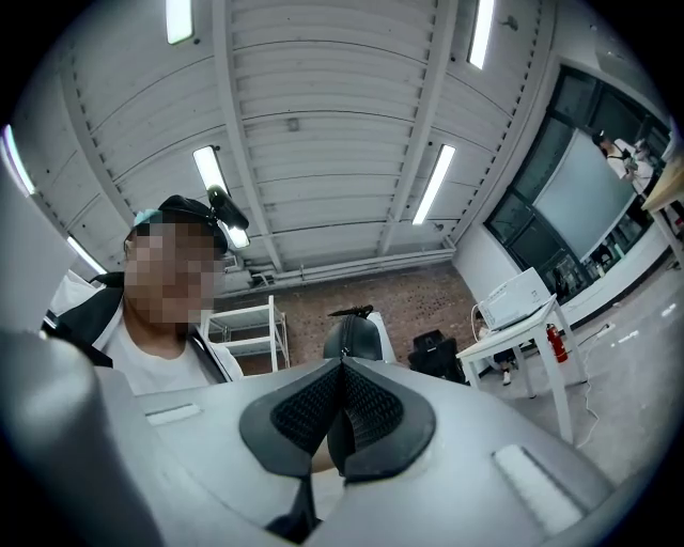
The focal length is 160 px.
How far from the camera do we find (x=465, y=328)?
2501mm

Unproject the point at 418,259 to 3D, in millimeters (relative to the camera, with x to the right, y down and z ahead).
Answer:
(1541, -355, 3094)

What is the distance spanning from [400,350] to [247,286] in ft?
9.338

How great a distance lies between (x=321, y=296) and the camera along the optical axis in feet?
9.215

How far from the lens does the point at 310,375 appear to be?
8.1cm

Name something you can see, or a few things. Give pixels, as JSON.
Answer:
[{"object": "case", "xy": [355, 341]}]

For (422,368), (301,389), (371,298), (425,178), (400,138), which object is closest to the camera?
(301,389)

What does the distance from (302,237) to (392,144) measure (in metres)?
1.837

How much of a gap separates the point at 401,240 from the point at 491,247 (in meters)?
1.830

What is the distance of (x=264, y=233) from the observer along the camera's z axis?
2.162 m

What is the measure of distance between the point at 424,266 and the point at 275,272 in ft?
9.978

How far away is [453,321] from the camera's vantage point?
8.492ft

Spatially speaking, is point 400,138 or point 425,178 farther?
point 425,178

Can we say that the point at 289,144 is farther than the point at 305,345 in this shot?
No

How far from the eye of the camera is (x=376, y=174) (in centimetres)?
194.6

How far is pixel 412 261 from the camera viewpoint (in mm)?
3081

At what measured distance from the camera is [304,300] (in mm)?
2745

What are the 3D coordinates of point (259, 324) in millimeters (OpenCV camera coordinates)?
(-1300, 746, 2306)
